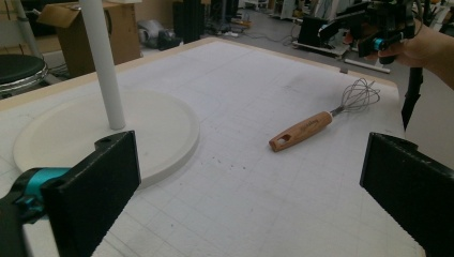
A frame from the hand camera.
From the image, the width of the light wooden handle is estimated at 0.024 metres.
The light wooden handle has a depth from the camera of 0.328 metres.
